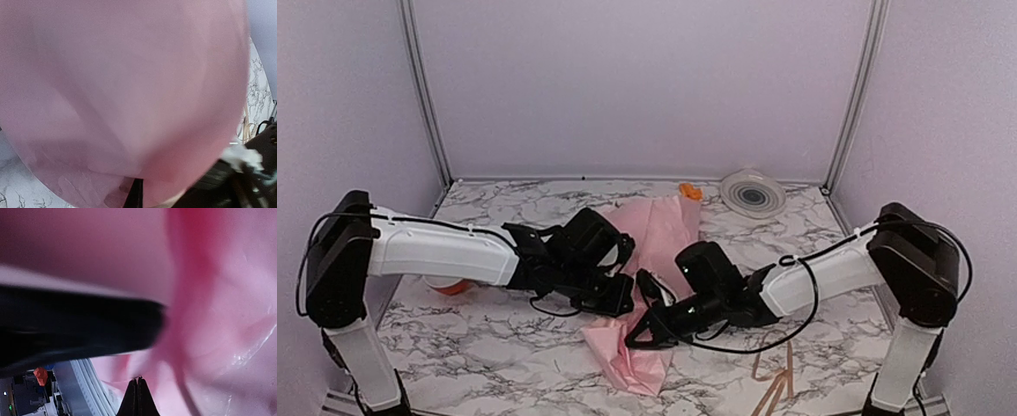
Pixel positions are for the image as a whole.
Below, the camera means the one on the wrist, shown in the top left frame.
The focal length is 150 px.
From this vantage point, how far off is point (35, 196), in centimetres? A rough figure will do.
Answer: About 12 cm.
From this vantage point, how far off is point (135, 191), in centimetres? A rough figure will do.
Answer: About 7 cm.
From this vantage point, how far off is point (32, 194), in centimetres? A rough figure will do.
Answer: About 12 cm.
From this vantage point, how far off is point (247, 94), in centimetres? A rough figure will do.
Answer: About 30 cm.
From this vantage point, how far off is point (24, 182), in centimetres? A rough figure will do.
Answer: About 11 cm.
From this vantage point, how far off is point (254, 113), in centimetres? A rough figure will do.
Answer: About 31 cm.
